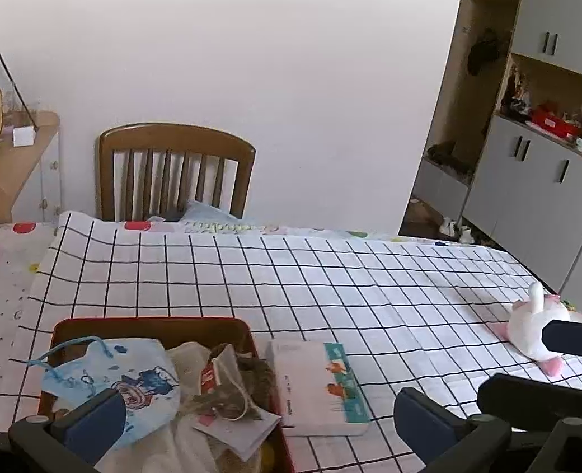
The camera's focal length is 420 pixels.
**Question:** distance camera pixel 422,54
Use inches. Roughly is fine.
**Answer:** Approx. 53in

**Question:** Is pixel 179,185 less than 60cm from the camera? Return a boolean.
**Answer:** False

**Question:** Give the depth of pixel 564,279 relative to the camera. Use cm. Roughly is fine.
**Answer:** Approx. 203cm

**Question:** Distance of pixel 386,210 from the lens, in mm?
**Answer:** Approx. 1620mm

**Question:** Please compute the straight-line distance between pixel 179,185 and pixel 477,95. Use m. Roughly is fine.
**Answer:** Approx. 2.65m

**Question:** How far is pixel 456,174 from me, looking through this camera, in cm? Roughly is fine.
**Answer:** Approx. 291cm

